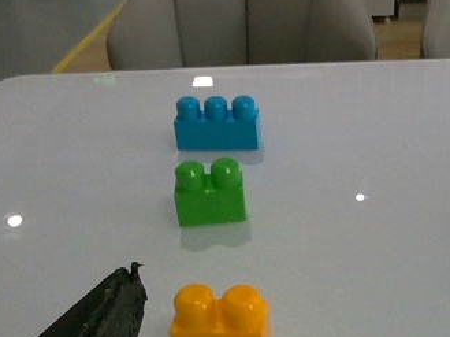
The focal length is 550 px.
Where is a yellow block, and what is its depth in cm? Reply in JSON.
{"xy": [222, 328], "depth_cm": 36.7}
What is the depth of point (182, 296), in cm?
36.7
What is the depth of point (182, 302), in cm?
36.4
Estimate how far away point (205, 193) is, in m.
0.503
